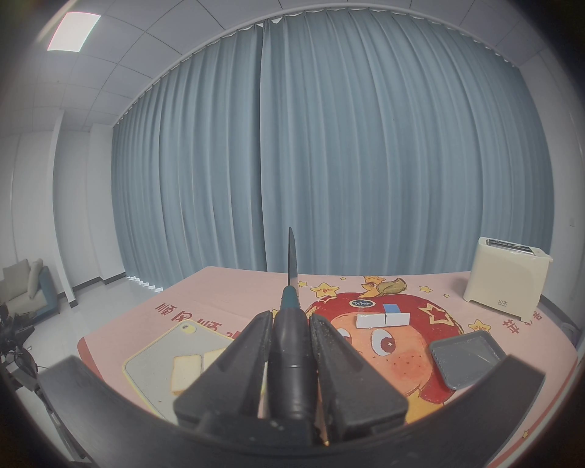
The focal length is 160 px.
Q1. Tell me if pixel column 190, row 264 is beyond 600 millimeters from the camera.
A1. Yes

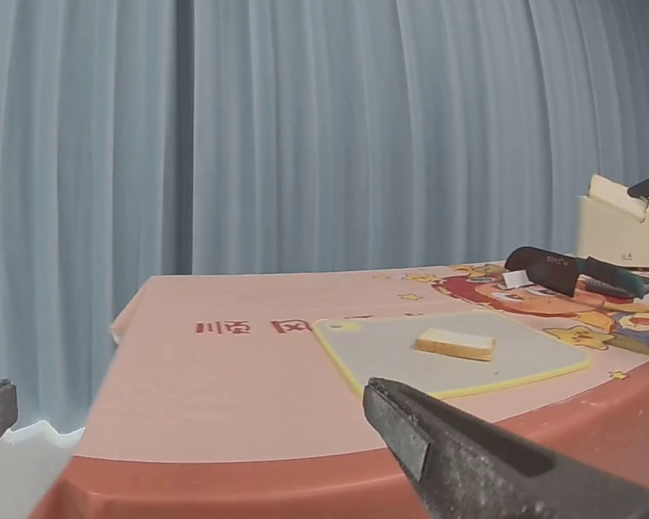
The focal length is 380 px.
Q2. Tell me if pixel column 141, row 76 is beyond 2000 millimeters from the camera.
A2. No

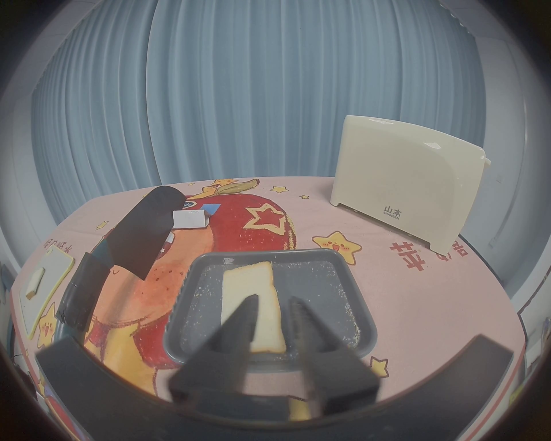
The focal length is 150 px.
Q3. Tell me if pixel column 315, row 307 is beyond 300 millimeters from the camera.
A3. No

